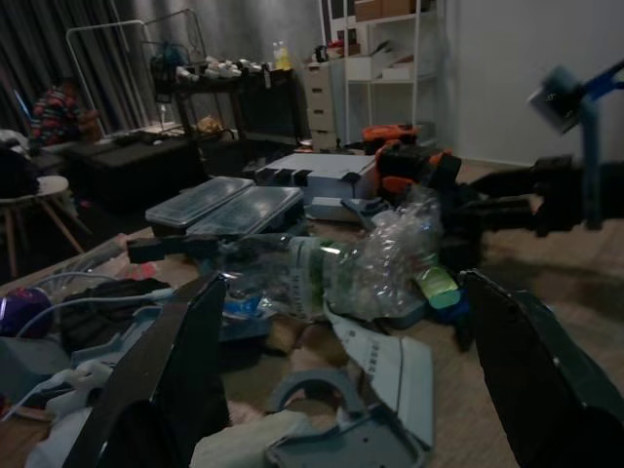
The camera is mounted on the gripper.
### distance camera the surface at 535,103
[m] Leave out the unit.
0.321

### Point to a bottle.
341,268

